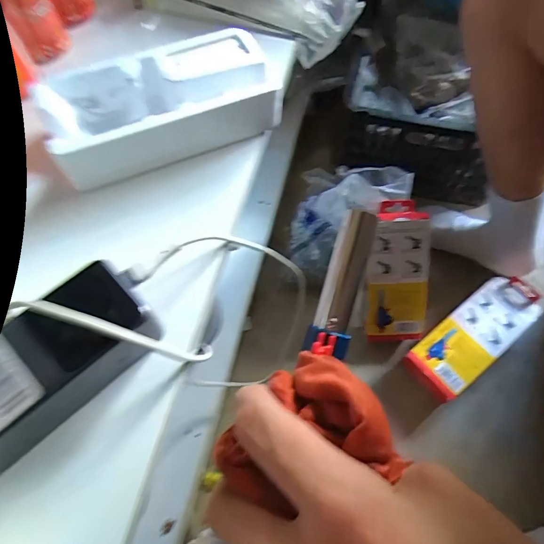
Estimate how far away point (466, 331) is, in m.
0.56
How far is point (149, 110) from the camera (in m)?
0.30
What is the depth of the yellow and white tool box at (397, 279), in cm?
55.3
